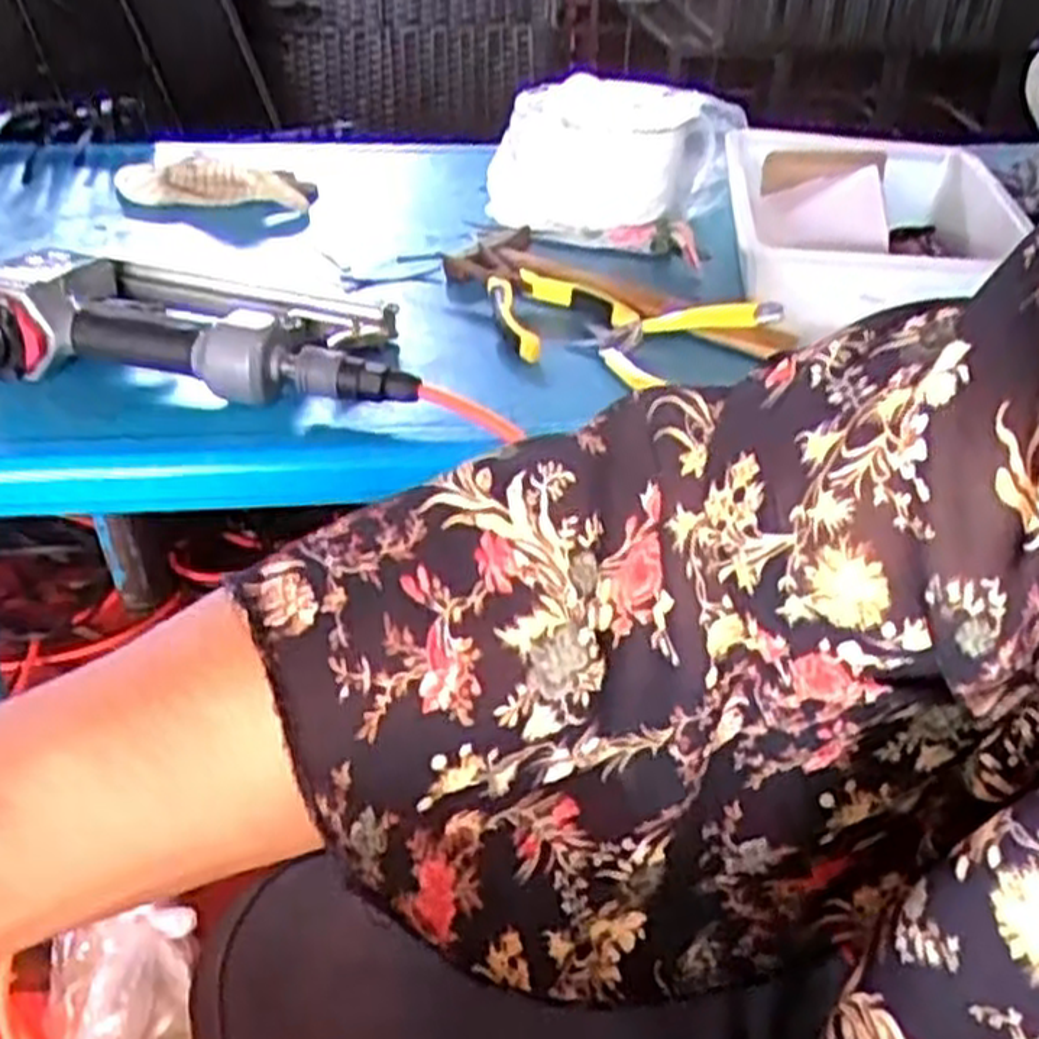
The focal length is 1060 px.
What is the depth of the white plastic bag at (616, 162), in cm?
89.8
